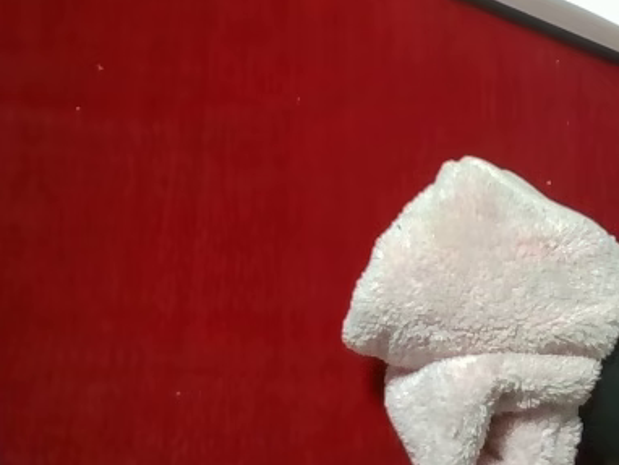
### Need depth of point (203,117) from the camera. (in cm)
46.9

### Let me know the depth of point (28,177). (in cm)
44.9

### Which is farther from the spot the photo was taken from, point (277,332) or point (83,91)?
point (83,91)

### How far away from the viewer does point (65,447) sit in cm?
38.3

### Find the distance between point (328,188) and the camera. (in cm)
44.7

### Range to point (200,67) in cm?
48.7

